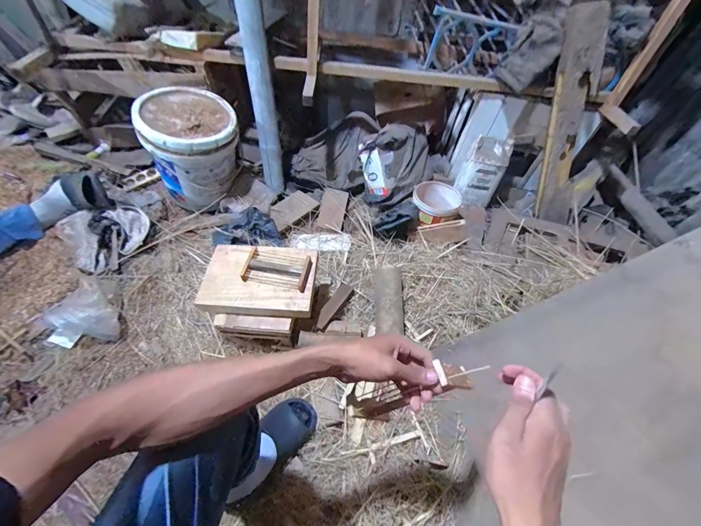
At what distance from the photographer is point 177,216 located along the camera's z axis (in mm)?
1102

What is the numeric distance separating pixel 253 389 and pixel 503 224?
3.792 feet

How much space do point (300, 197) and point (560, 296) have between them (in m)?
0.925

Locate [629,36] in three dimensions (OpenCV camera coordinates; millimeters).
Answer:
(874, -711, 951)

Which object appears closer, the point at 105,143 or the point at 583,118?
the point at 583,118

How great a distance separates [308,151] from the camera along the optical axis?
1324 mm

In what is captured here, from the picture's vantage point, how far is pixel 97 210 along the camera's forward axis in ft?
3.234

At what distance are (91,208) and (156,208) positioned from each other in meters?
0.178

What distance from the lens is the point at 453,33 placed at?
1222 mm

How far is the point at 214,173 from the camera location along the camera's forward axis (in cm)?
103.9

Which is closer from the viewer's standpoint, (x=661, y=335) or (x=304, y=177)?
(x=661, y=335)

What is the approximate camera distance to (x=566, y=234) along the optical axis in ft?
3.625

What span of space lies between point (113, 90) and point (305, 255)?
1048 mm

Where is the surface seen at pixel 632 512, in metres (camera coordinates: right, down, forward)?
(0.402, 0.355, 0.433)

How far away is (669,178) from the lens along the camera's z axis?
4.218 ft

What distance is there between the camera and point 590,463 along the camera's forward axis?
482 millimetres

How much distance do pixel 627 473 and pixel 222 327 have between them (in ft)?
2.658

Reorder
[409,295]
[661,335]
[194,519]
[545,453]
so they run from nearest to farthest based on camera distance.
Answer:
1. [545,453]
2. [194,519]
3. [661,335]
4. [409,295]

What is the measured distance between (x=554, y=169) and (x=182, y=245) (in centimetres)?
134.2

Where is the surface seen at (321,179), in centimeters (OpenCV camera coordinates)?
(-12.2, -35.3, 128.1)

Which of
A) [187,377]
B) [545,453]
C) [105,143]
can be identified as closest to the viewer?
[545,453]

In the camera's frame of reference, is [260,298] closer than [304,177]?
Yes

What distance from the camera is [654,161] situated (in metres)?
1.362
